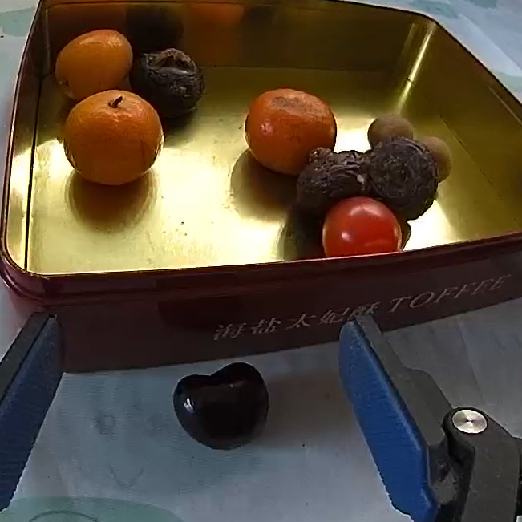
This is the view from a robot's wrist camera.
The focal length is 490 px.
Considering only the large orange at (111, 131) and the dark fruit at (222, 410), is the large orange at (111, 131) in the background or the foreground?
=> the background
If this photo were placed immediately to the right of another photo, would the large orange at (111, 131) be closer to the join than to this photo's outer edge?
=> yes
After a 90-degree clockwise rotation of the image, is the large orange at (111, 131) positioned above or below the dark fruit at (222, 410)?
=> above
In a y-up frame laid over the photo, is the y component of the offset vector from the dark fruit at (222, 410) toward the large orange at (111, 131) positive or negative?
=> positive
